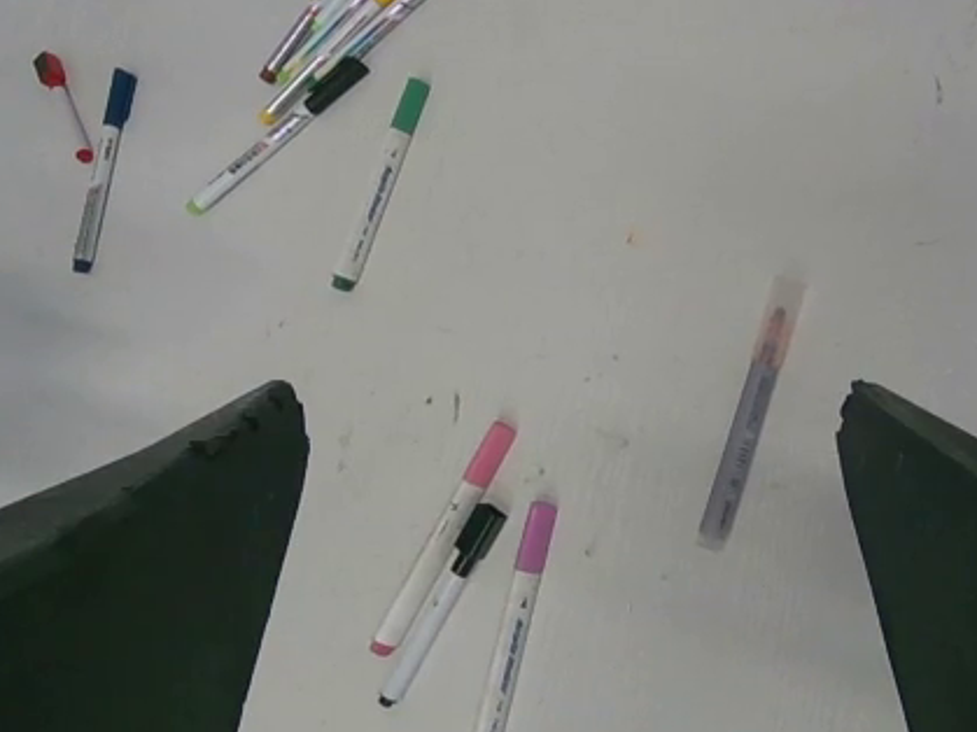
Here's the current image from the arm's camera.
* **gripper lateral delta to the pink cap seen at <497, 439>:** Left 3.9 cm
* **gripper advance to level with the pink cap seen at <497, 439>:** 13.9 cm
